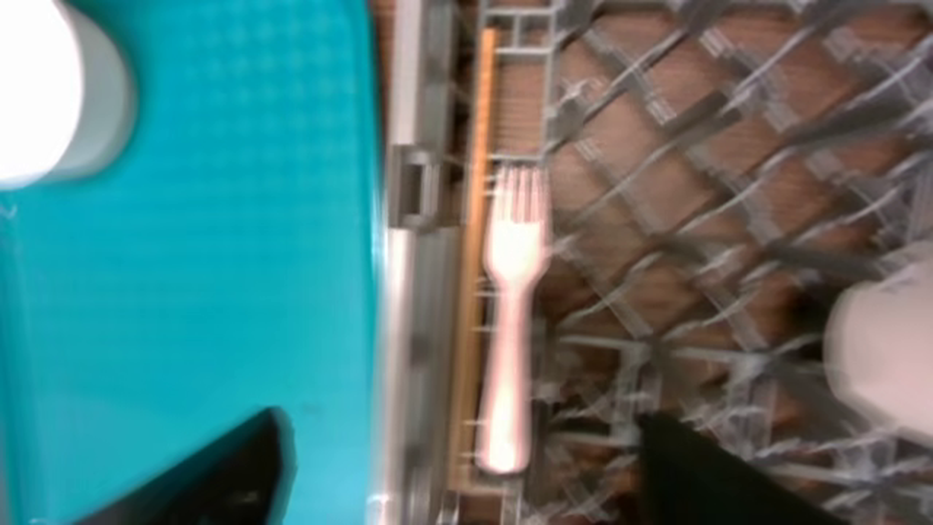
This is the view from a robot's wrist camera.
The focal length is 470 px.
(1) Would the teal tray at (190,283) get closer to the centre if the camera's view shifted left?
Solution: Yes.
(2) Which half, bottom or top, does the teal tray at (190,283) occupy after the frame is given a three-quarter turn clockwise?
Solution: Bottom.
